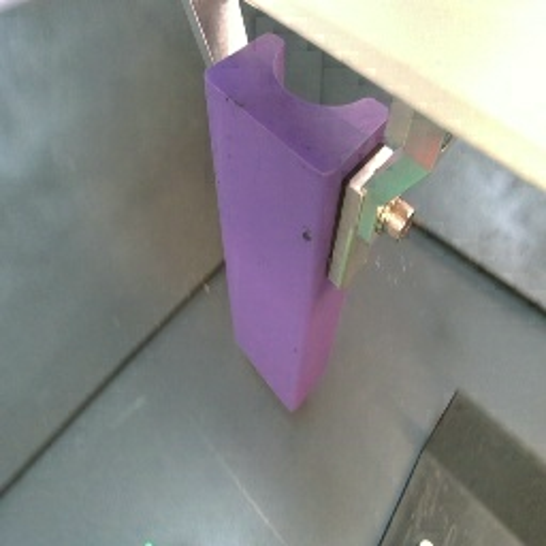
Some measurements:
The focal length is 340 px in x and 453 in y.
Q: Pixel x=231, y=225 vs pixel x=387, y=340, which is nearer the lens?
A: Pixel x=231, y=225
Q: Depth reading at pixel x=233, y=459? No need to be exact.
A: 24 centimetres
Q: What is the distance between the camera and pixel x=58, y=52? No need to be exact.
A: 25 centimetres
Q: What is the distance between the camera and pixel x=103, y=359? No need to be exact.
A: 27 centimetres
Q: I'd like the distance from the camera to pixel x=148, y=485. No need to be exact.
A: 24 centimetres
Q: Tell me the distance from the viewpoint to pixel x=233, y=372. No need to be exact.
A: 28 centimetres
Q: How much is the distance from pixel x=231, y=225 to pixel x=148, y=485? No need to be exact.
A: 16 centimetres
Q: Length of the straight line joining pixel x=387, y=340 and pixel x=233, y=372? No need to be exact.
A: 13 centimetres
